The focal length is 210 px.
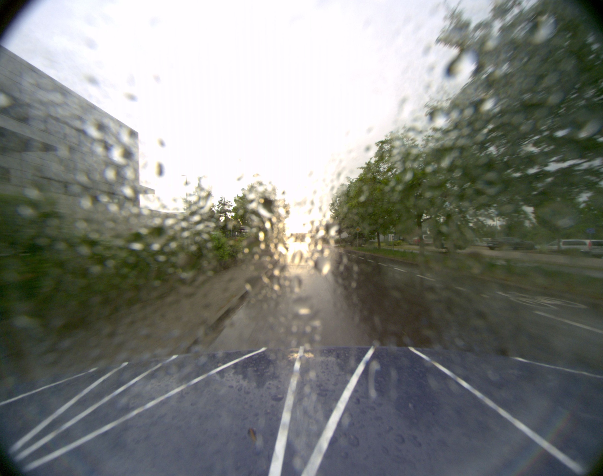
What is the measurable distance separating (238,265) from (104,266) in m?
8.20

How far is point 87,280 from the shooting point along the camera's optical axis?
389cm

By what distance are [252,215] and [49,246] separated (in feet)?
94.8

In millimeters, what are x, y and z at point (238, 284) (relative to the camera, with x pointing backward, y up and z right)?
(-7460, -1556, -2270)

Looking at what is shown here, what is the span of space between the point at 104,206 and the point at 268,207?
2033 centimetres

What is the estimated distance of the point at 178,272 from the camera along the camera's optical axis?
644 cm

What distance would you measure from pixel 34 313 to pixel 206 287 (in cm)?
399

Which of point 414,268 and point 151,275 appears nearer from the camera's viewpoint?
point 151,275

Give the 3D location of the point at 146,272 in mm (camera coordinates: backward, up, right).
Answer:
(-5090, -777, -3749)

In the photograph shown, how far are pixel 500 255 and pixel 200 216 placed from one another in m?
24.9

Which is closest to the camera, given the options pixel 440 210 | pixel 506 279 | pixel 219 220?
pixel 506 279

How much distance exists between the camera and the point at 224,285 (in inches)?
286

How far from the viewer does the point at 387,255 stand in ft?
51.7

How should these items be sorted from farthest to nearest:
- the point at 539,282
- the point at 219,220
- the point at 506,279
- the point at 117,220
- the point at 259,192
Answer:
the point at 219,220 > the point at 259,192 > the point at 117,220 > the point at 506,279 > the point at 539,282

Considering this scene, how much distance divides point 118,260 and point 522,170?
37.5ft

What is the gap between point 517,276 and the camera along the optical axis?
21.6 ft

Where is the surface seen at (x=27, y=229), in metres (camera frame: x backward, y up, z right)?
(-2.74, 0.14, -3.56)

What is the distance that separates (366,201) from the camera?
13.6 meters

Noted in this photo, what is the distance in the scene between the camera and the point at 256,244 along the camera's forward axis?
1812 centimetres

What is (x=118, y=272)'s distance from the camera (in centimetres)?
463

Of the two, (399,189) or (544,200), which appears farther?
(399,189)

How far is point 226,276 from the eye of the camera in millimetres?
9006

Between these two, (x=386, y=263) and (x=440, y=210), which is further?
(x=386, y=263)
